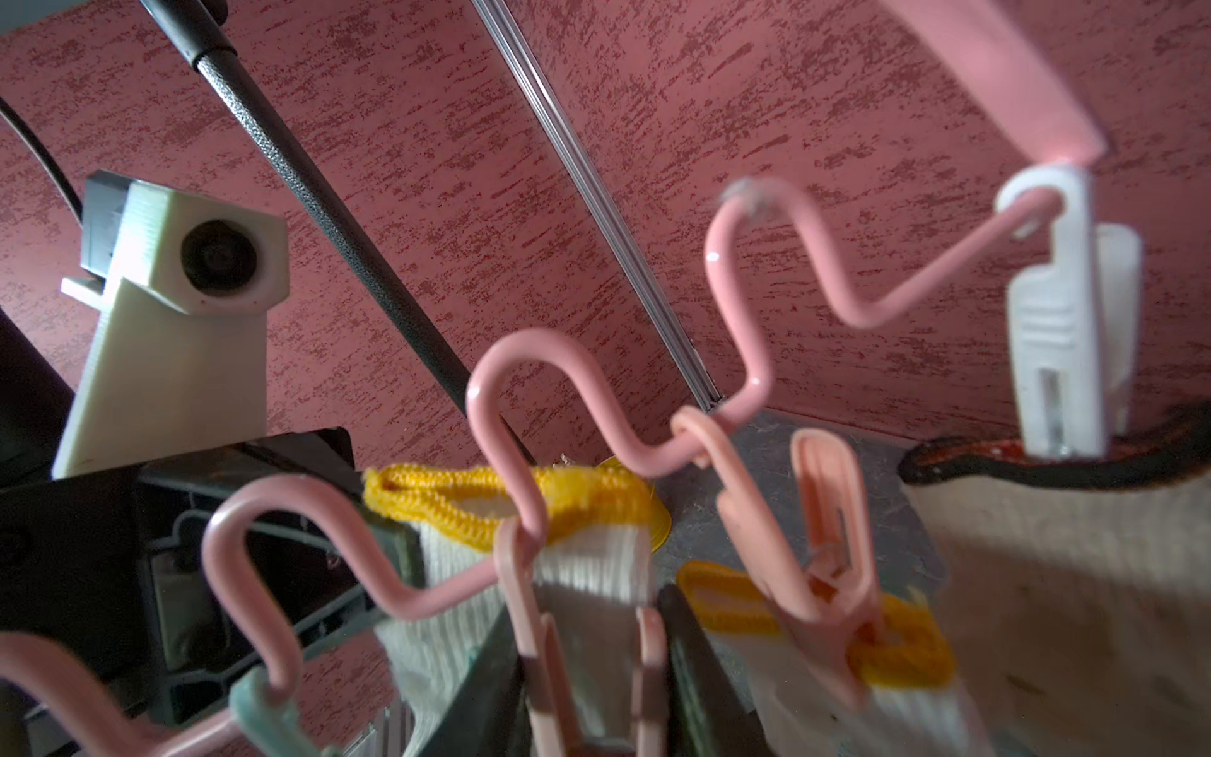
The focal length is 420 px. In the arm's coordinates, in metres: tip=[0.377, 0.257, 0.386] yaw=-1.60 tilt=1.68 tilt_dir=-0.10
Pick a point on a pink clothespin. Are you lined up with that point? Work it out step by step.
Pink clothespin: pixel (549, 687)
Where the gripper would land if lowered vertically: (600, 612)
Error right in the image ~ -0.004 m
Error up in the image ~ -0.019 m
Image right, in the arm's axes = (cos(yaw), sin(yaw)) = (cos(-1.60), sin(-1.60)) = (-0.029, -1.000)
Image up, in the arm's axes = (-sin(yaw), cos(yaw)) = (1.000, -0.029)
Move = error right * image right + error up * image up = -0.004 * (-0.029, -1.000) + (-0.019) * (1.000, -0.029) = (-0.019, 0.005) m
Goal = tip + move = (0.377, 0.257) + (-0.019, 0.005) = (0.358, 0.262) m
Length of the move = sqrt((-0.019)**2 + 0.005**2) = 0.01965 m
Lined up (within 0.02 m)? 0.01965 < 0.02, so yes
